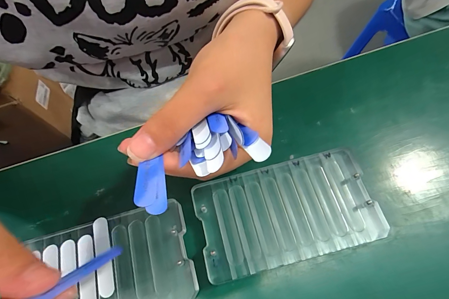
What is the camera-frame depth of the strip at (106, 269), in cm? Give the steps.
Edge pixels: (100, 217), (107, 298)
Real size across the view ≈ 5.4 cm
Apparent size = sqrt((107 - 100)^2 + (298 - 217)^2) = 81 px
Focal length ≈ 250 px
Distance = focal length * real size / apparent size = 250 * 5.4 / 81 = 16.7 cm
